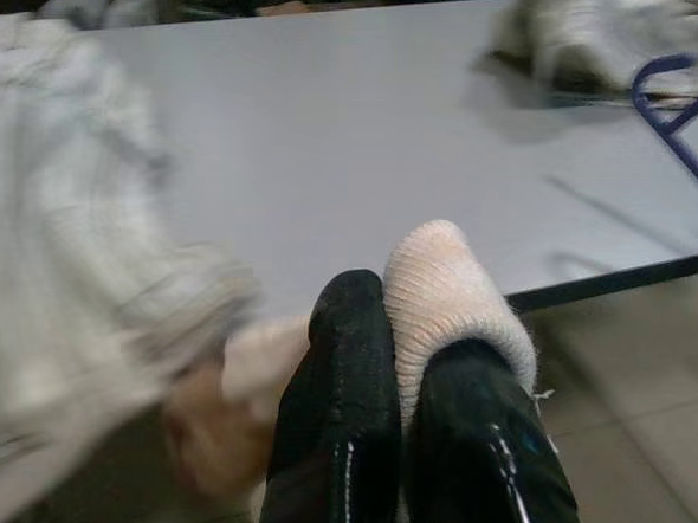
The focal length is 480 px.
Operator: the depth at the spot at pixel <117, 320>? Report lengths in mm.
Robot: Depth: 196 mm.
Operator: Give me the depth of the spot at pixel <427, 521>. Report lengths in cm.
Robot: The depth is 6.3 cm.
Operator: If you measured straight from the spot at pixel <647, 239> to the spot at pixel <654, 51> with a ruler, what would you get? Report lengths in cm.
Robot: I get 25.4 cm.
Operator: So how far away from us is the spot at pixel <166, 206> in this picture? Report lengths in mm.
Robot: Somewhere near 317 mm.
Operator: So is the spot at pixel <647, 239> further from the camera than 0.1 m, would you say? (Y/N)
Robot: Y
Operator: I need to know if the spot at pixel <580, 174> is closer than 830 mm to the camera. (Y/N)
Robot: Y
